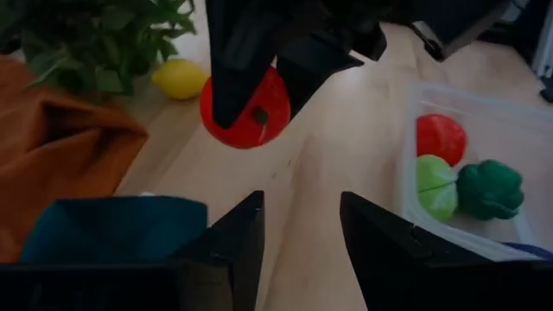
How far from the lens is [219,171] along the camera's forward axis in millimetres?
253

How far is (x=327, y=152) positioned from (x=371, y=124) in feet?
0.253

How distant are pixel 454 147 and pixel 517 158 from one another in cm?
12.8

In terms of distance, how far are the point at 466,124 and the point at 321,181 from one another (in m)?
0.153

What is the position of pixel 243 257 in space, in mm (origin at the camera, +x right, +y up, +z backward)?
(-9, -24, -69)

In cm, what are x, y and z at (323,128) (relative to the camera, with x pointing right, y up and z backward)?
(5.0, 3.3, -31.1)

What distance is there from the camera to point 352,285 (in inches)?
7.80

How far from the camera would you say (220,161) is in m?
0.261

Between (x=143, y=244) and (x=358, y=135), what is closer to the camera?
(x=143, y=244)

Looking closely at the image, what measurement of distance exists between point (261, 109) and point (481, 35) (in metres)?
0.572

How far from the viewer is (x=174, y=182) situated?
0.239m

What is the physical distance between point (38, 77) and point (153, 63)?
0.124 m

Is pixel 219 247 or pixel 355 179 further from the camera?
pixel 355 179

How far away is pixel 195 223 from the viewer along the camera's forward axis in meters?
0.212

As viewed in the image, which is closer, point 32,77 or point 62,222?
point 62,222

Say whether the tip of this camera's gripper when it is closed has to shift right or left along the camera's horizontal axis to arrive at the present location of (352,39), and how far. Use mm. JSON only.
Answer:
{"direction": "right", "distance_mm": 41}

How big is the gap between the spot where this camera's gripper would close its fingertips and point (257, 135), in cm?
8.0

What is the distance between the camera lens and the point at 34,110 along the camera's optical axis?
0.205m

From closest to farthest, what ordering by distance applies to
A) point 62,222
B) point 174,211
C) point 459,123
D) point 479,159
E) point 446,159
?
point 62,222, point 174,211, point 446,159, point 459,123, point 479,159

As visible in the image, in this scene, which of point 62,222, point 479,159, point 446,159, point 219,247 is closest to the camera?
point 219,247

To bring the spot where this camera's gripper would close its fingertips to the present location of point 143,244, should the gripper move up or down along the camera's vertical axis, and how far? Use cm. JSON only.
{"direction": "down", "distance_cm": 3.8}

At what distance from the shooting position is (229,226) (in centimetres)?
7.5

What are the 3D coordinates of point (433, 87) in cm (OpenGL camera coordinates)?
(14.4, 6.6, -26.0)

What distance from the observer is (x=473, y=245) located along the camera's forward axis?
0.509 feet

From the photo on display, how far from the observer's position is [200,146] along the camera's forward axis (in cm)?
27.0

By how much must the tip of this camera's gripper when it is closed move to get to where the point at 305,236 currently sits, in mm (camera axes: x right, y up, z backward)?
(11, -42, -110)

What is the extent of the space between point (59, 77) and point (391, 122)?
34.4cm
